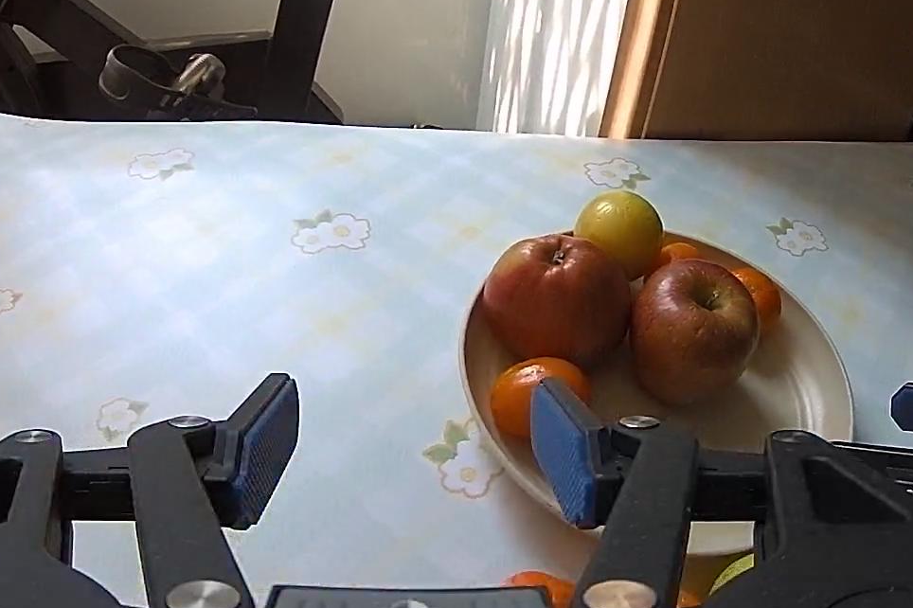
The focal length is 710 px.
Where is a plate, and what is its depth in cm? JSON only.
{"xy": [795, 384], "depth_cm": 31.5}
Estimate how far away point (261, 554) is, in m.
0.251
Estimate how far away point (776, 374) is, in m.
0.324
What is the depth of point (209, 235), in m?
0.397
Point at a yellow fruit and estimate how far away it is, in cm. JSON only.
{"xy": [616, 221], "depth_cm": 33.7}
